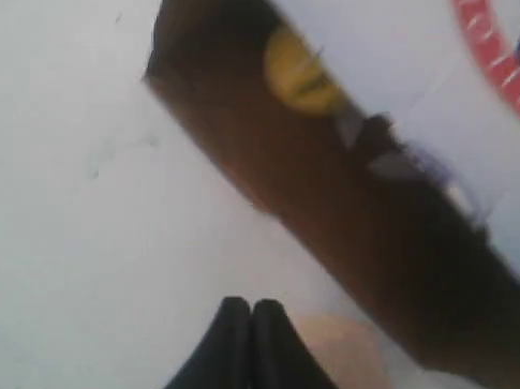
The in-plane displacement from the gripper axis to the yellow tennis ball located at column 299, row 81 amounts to 3 centimetres to the right and 3 centimetres up.
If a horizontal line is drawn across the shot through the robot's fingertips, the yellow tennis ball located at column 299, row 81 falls above it.
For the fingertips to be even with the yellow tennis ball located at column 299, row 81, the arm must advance 21 centimetres.
